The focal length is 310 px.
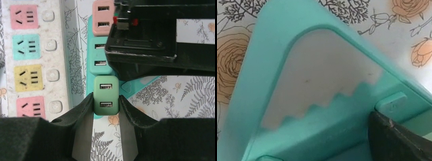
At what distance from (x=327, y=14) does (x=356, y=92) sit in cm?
3.6

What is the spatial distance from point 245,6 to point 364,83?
67 mm

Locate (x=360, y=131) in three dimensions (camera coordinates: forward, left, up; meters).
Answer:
(0.153, -0.017, -0.024)

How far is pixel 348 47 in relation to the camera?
0.398 feet

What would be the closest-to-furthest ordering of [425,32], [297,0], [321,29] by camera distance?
[321,29] < [297,0] < [425,32]

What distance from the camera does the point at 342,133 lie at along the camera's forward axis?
14.8 cm

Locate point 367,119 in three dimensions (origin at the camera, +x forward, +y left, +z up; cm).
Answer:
(15.1, -2.0, -1.8)

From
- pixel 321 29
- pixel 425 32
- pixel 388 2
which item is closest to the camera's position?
pixel 321 29

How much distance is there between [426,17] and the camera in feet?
0.637

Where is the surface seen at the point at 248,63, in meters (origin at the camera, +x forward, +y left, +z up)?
(0.133, 0.033, 0.007)

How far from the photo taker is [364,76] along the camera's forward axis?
0.133 metres

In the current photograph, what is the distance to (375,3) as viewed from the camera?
0.575ft

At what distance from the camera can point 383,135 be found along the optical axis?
0.126 metres

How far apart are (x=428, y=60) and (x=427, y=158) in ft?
0.423

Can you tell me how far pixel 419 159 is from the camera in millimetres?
92

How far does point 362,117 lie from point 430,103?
3.9 centimetres

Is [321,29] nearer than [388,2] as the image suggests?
Yes

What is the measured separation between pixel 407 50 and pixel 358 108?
73 millimetres

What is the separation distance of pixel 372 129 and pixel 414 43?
0.263 ft

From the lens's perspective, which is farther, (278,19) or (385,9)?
(385,9)

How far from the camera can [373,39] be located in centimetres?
18.5

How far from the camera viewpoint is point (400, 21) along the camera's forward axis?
0.187 metres

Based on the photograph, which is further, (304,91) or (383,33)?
(383,33)
